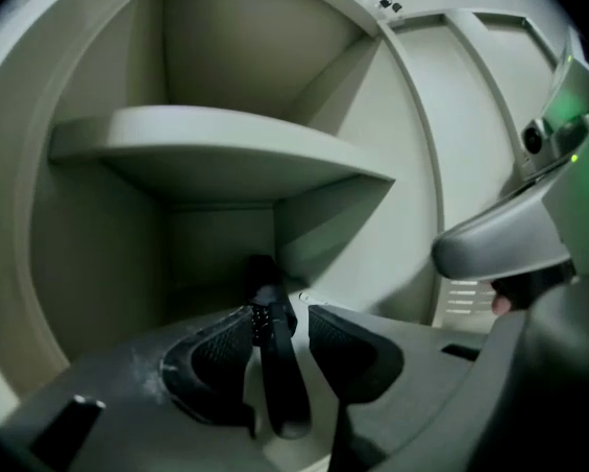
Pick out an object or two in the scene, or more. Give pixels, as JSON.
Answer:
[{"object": "slim black umbrella", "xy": [279, 382]}]

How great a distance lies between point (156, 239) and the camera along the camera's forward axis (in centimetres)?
23.1

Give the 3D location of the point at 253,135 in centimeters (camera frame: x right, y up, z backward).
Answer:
(-2.2, 5.6, -7.7)

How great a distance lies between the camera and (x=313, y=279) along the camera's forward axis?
0.327 m

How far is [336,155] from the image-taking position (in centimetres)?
11.2

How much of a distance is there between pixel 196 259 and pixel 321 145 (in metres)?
0.391

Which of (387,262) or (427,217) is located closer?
(427,217)

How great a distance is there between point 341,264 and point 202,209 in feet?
1.118

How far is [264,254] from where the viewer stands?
45.1 centimetres

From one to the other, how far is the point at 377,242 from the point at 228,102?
0.430 metres

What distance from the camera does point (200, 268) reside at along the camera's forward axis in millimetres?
364

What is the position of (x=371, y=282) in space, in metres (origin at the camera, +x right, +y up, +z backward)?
(0.111, -0.067, -0.212)

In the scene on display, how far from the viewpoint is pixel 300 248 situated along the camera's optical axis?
35.5 cm

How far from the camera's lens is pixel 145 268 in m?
0.166

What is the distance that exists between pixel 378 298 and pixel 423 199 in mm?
140

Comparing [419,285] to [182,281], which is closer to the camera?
[419,285]

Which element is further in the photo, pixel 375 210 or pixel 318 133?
pixel 375 210

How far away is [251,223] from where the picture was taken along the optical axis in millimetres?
427
